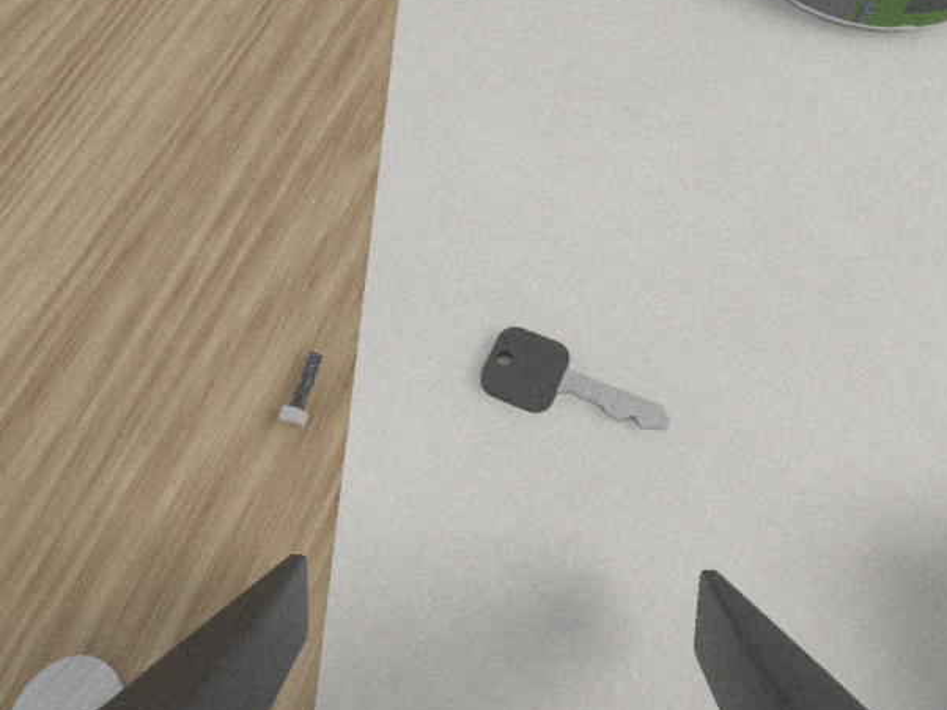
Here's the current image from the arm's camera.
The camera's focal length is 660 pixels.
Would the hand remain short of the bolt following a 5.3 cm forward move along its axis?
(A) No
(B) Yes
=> A
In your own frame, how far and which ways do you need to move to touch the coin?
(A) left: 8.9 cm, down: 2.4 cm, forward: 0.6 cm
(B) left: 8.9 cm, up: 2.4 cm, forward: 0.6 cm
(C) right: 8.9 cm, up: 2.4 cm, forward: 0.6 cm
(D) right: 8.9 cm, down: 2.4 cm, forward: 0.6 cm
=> A
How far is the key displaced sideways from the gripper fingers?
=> right: 1.2 cm
